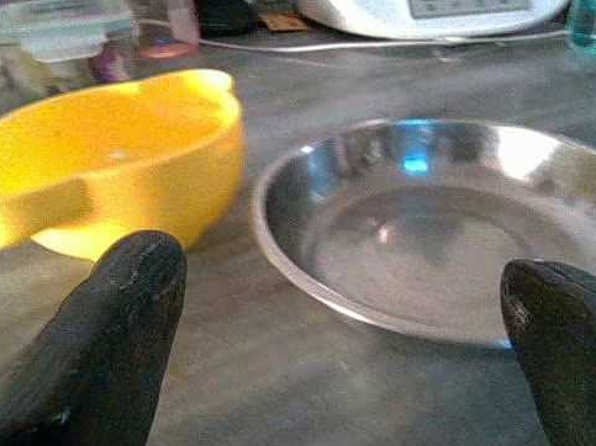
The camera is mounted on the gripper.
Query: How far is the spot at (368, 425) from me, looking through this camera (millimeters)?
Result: 147
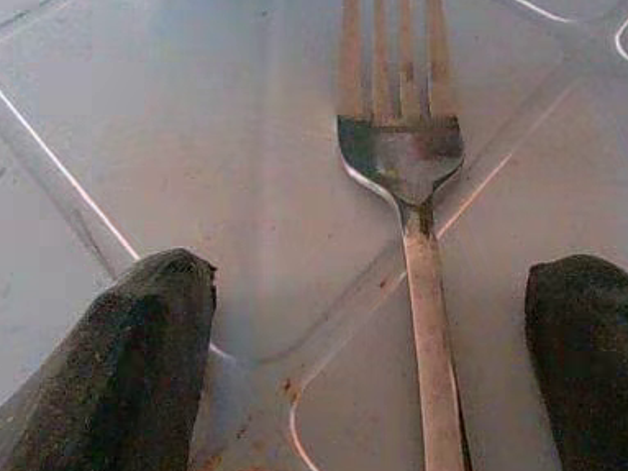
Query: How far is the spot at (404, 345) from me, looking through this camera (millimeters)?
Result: 100
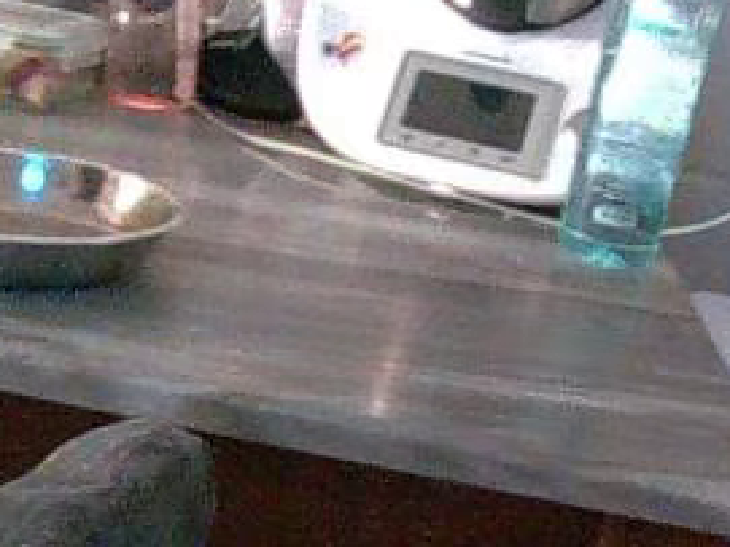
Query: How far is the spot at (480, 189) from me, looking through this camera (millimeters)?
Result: 793
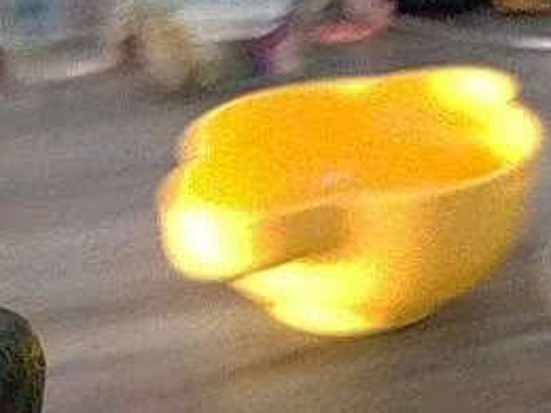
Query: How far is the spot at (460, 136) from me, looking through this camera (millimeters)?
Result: 293
